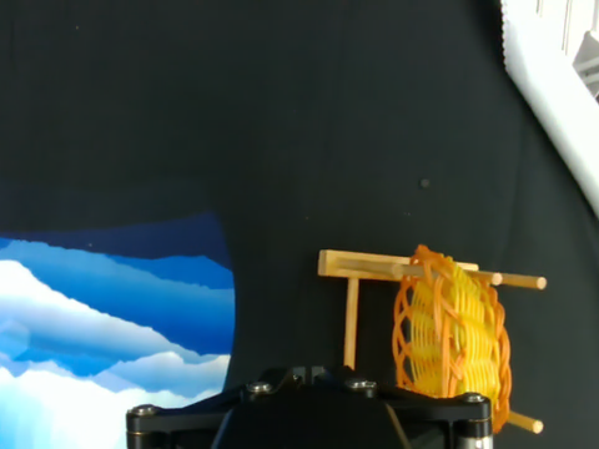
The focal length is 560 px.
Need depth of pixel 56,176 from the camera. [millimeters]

403 millimeters

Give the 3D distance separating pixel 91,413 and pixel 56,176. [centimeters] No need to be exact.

17 centimeters

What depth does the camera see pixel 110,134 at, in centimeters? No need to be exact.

42 centimeters

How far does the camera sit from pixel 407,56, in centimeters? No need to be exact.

52 centimeters

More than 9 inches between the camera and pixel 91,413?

Yes

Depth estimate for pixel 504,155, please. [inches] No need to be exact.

22 inches

